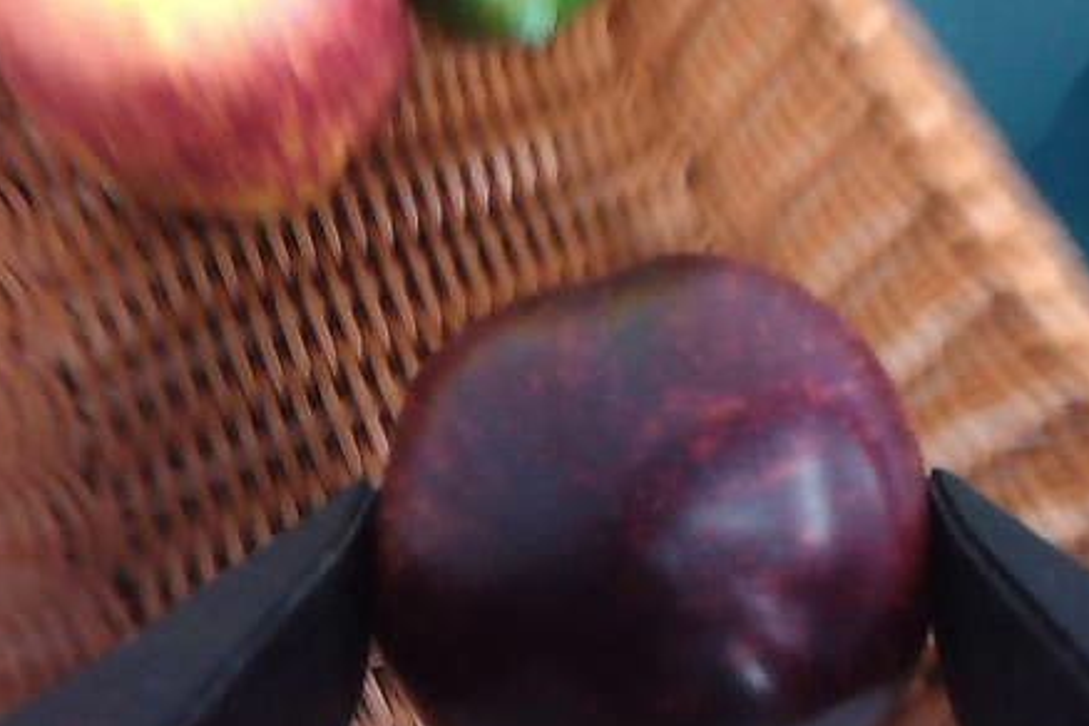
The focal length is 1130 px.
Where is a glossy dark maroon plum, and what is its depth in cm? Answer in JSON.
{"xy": [650, 523], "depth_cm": 9.2}
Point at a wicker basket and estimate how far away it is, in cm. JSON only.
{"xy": [103, 391], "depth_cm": 21.4}
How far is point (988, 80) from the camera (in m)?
0.269
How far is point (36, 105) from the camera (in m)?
0.186
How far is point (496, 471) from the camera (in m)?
0.098
